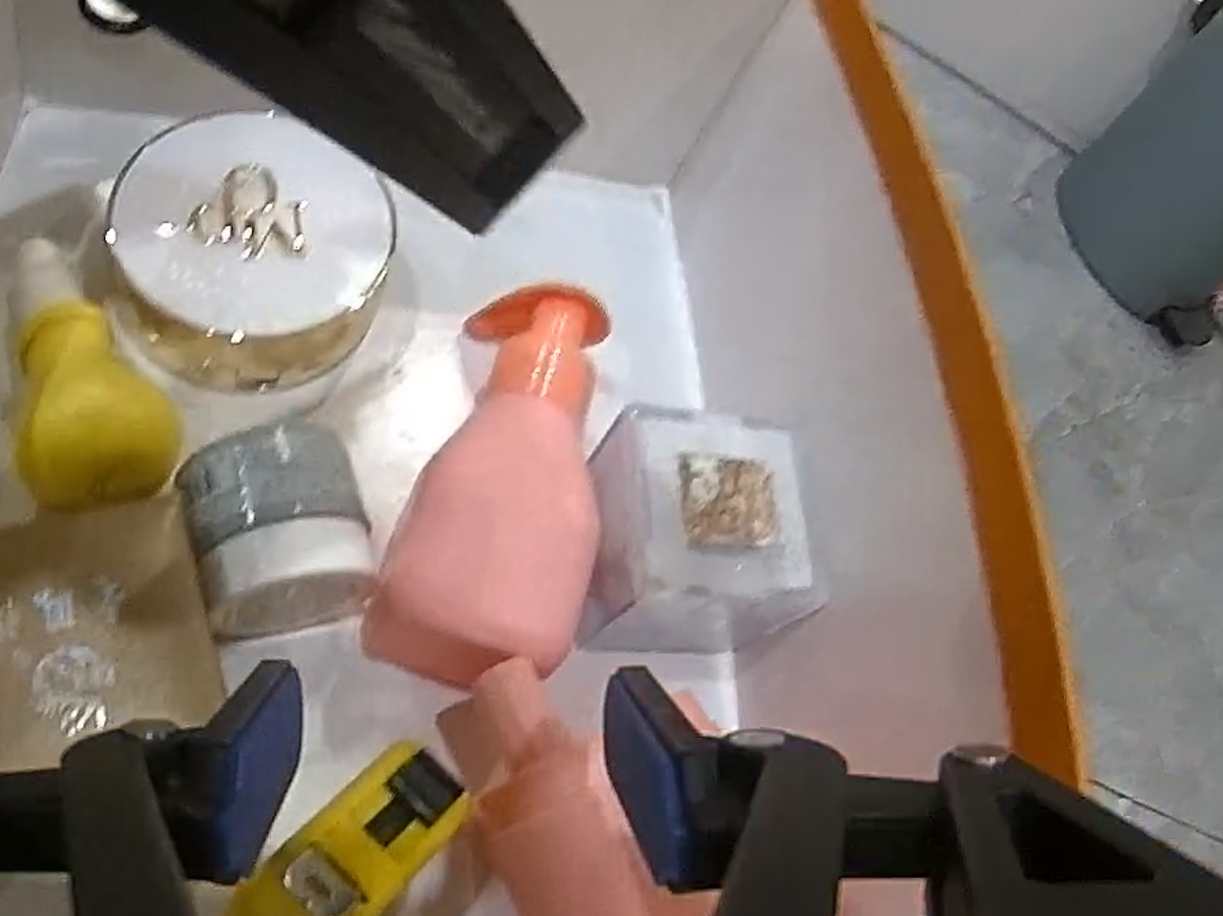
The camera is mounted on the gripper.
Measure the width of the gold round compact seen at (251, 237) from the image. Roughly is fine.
Approx. 7 cm.

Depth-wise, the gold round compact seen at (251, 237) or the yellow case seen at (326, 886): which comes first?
The yellow case.

